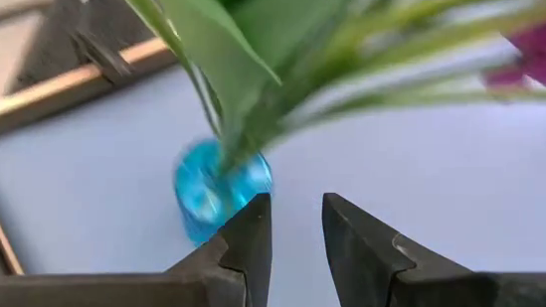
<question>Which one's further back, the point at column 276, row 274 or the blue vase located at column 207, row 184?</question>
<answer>the point at column 276, row 274</answer>
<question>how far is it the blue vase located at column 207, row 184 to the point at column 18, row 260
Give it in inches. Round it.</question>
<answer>7 in</answer>
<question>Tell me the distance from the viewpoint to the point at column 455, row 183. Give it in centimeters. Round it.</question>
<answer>34 cm</answer>
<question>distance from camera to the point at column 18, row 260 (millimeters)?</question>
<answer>239 mm</answer>
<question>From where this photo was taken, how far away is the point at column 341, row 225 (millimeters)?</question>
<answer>85 mm</answer>
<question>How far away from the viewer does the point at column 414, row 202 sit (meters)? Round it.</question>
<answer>0.32 m</answer>
